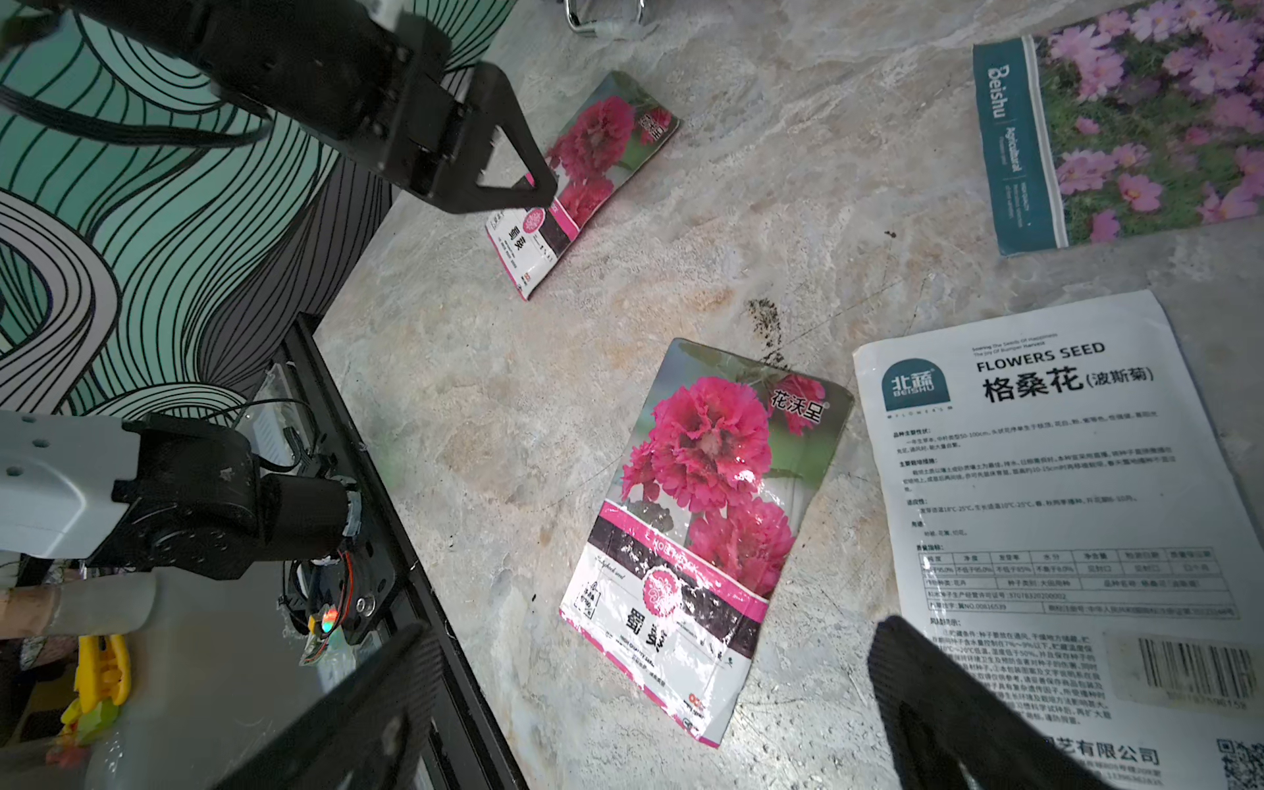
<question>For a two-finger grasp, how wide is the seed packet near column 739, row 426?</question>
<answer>About 11.0 cm.</answer>
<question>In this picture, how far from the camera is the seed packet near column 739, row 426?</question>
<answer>About 24.6 cm.</answer>
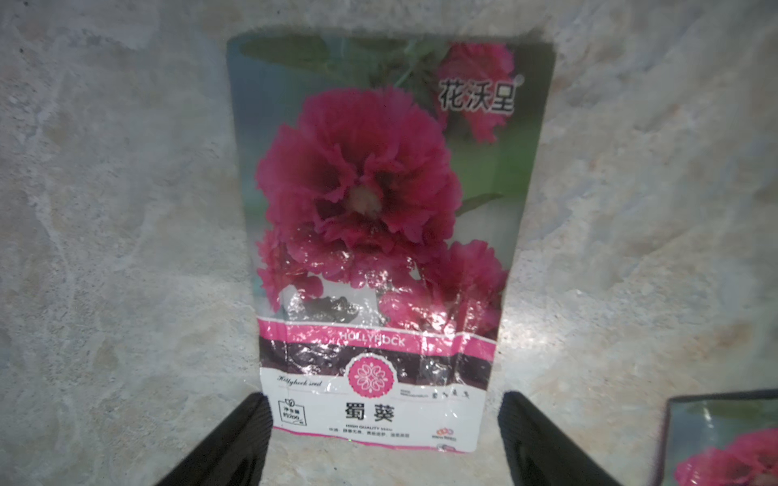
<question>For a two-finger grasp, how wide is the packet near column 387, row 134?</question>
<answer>About 11.6 cm.</answer>
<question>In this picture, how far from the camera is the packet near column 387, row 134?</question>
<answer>About 10.4 cm.</answer>
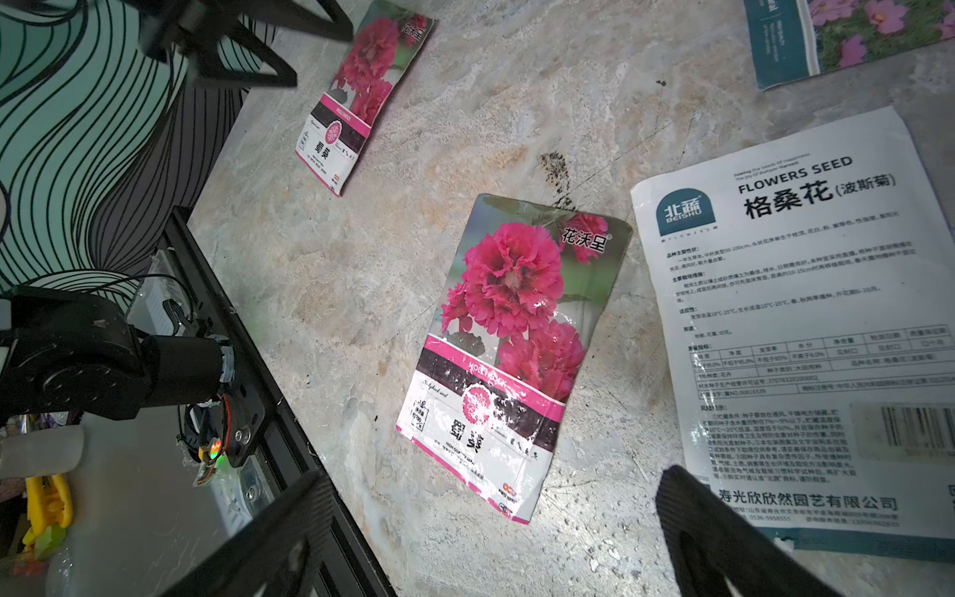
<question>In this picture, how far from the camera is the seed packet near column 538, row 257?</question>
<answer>About 21.6 cm.</answer>
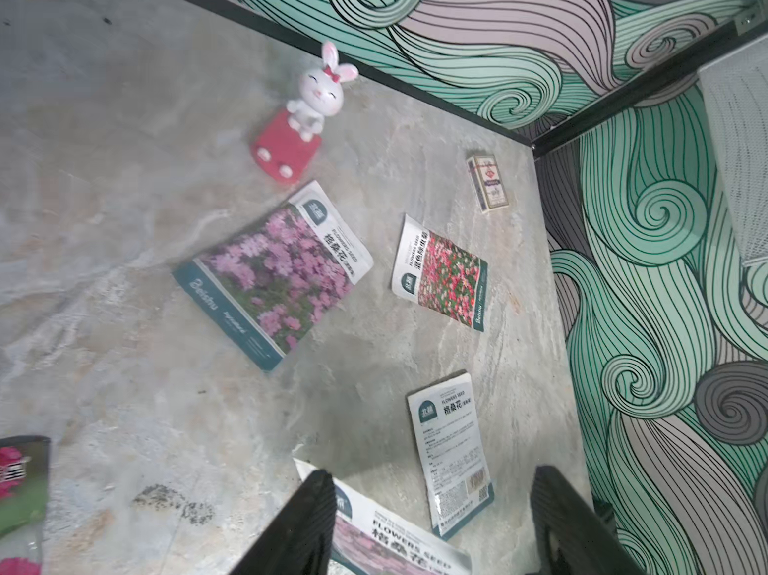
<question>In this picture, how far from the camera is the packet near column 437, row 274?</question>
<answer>About 47.4 cm.</answer>
